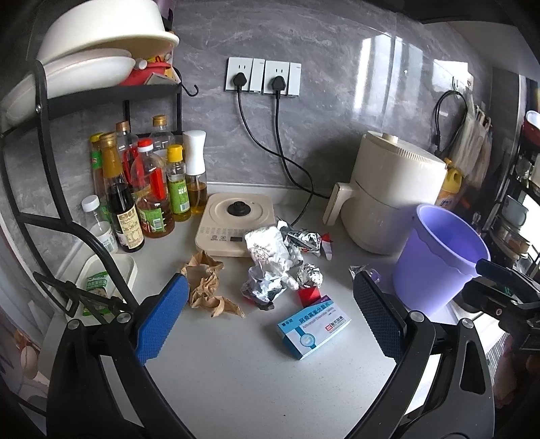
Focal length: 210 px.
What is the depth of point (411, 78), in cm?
39.9
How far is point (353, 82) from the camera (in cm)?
42.2
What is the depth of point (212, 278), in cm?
31.7
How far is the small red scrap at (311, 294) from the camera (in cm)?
33.4
